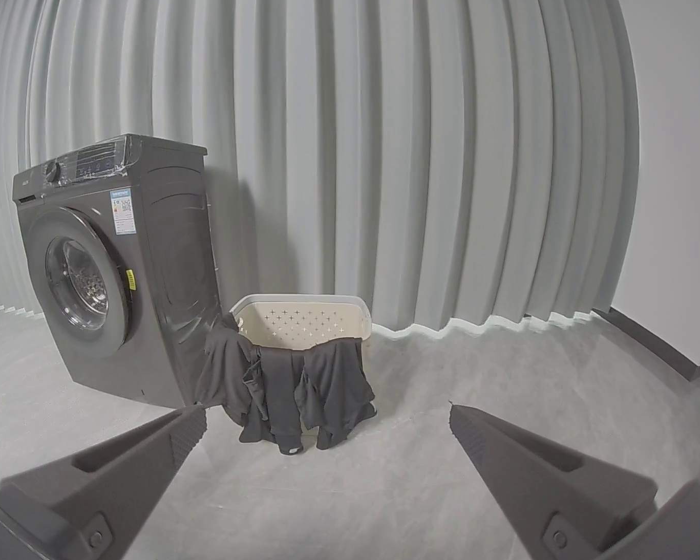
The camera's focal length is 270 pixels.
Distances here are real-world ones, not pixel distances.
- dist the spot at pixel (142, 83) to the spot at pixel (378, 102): 1.055 m.
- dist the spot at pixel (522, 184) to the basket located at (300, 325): 1.147 m.
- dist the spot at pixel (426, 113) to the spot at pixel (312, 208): 0.610 m.
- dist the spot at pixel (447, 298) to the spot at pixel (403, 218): 0.428 m.
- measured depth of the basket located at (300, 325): 0.846 m.
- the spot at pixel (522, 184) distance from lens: 1.080 m.
